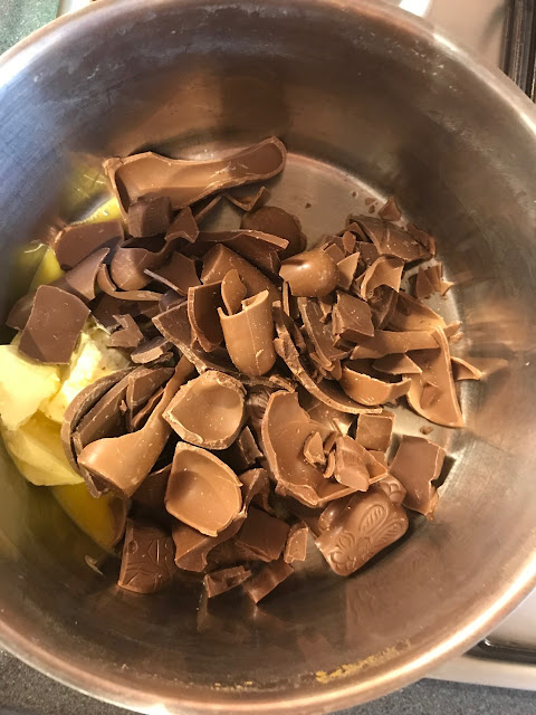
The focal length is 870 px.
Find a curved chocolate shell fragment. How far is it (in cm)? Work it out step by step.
Pixel: (191, 174)
Opposite edges: (113, 183), (285, 159)
Apparent span = √((285 - 113)² + (183 - 159)²) = 174 px
Physical span ≈ 5.6 cm
Distance = focal length · physical span / apparent span = 870 · 5.6 / 174 = 28.0 cm
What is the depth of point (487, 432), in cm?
26.9
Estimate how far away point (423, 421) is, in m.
0.285
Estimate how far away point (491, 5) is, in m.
0.275
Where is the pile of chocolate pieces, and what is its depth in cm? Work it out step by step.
Pixel: (246, 375)
Opposite edges: (115, 161), (363, 563)
Apparent span = √((363 - 115)² + (563 - 161)²) = 472 px
Physical span ≈ 14.2 cm
Distance = focal length · physical span / apparent span = 870 · 14.2 / 472 = 26.2 cm
